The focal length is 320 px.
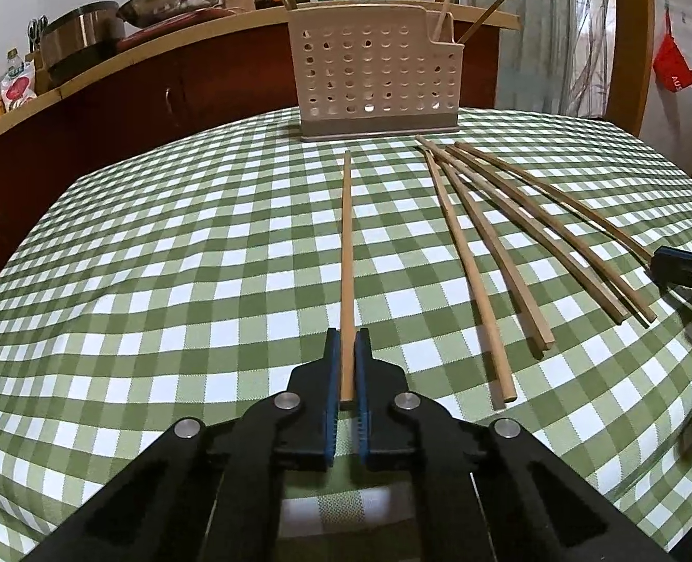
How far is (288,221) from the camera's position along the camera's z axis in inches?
8.25

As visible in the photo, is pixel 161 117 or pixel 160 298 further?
pixel 161 117

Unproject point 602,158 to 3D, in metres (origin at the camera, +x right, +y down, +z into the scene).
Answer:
(0.321, -0.146, 0.281)

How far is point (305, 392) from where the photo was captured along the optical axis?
0.270ft

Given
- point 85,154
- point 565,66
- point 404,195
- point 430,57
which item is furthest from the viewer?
point 565,66

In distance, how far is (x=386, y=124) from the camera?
31.0cm

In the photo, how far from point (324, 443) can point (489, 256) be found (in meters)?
0.144

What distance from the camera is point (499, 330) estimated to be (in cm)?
12.8

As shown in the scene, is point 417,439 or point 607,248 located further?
point 607,248

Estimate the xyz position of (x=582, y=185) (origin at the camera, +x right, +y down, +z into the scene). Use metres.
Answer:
(0.225, -0.087, 0.233)

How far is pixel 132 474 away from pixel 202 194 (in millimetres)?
250

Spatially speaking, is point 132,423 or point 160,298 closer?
point 132,423

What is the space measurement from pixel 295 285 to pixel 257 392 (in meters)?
0.061

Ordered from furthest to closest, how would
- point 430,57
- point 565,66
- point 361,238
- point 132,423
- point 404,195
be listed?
1. point 565,66
2. point 430,57
3. point 404,195
4. point 361,238
5. point 132,423

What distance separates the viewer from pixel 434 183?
23.4 centimetres

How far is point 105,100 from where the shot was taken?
50.4cm

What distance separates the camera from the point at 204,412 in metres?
0.116

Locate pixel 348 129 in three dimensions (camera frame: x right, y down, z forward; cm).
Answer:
(0.3, -15.9, 31.2)

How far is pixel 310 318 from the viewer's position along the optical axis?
0.490 ft

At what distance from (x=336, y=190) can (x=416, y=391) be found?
0.541ft

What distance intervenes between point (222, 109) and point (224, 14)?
1.151 feet

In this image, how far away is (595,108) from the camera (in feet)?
4.701

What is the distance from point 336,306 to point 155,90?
2.331 feet
